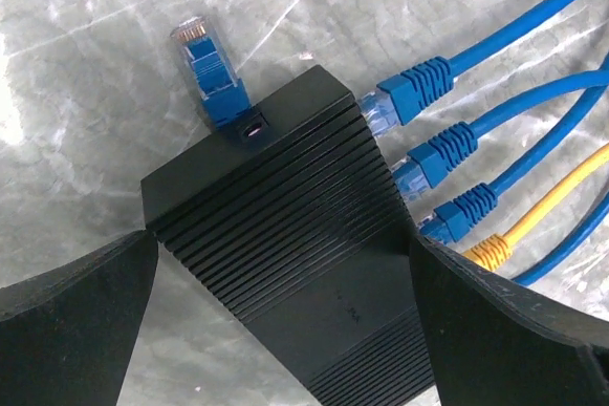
[INFO] fingertip-nearest of the switch, the loose blue plug: The switch
